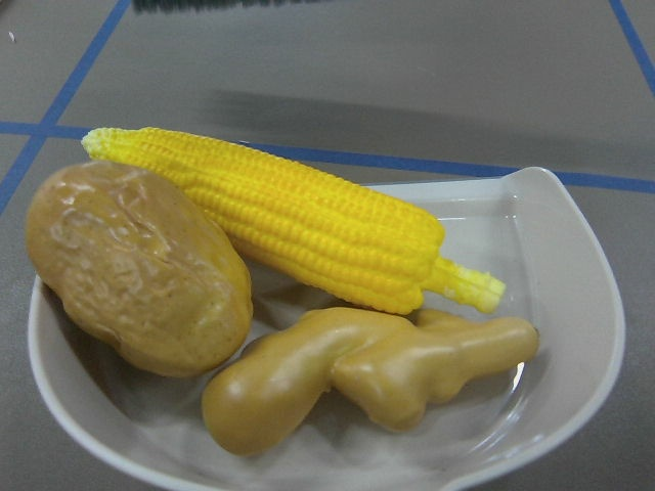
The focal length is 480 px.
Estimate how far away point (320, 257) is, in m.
0.189
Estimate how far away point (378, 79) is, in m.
0.325
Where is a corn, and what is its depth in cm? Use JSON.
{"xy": [351, 240], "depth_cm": 18.7}
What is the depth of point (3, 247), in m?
0.241
